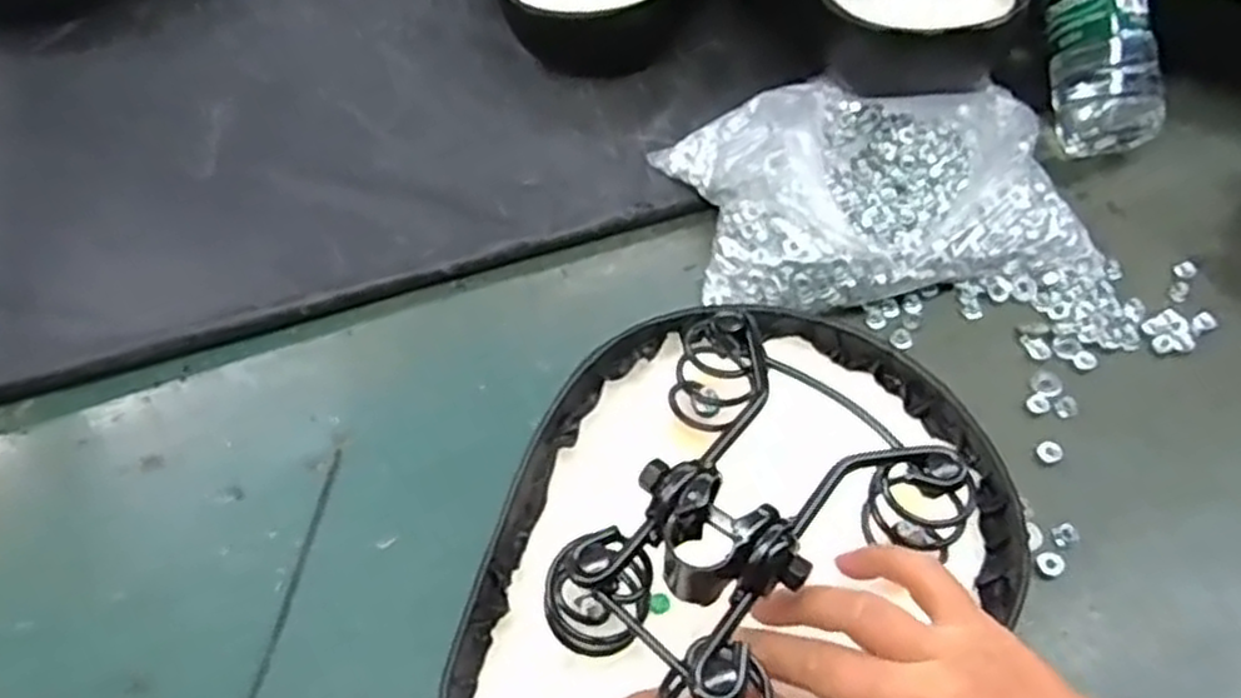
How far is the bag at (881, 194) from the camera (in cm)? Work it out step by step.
Opposite edges: (652, 164), (1038, 131)
Physical size ≈ 24.9 cm
Size in the image = √((1038 - 652)² + (164 - 131)²) = 387 px
Focal length ≈ 910 px
Distance from the camera = focal length · physical size / size in the image = 910 · 24.9 / 387 = 58.6 cm
